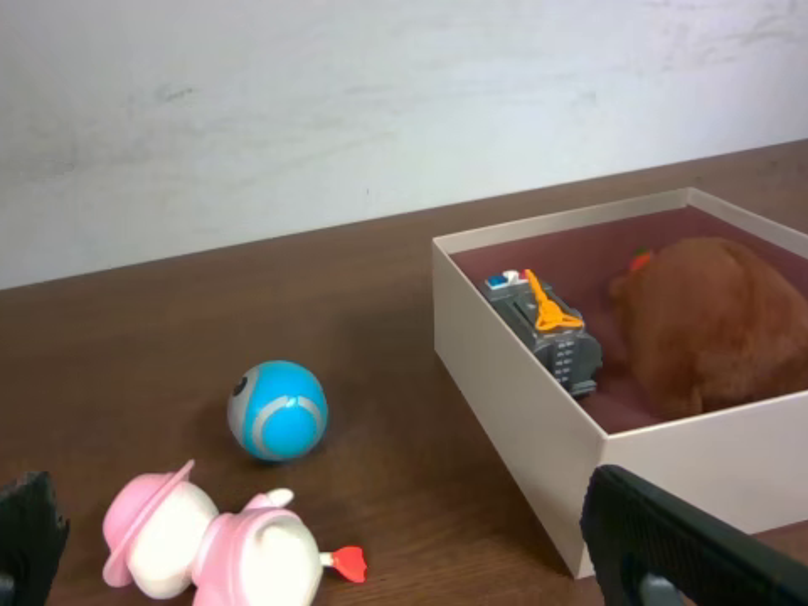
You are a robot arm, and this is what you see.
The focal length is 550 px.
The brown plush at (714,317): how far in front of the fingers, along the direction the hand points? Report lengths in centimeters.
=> 19.3 cm
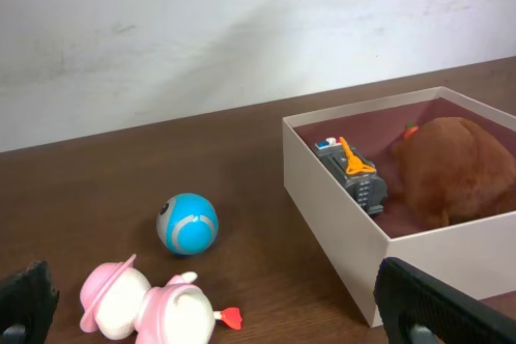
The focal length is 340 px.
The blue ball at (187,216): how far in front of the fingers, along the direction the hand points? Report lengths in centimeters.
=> 18.1 cm
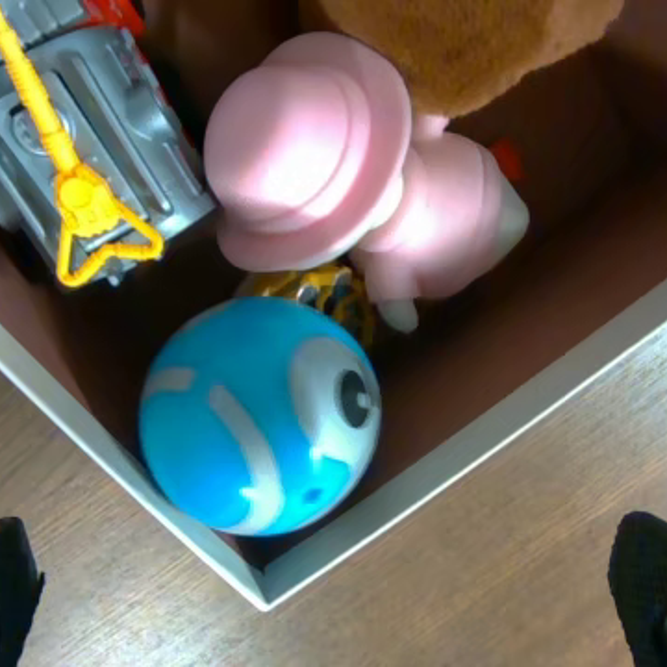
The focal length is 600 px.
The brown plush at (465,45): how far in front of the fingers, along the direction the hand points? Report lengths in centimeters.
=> 9.3 cm
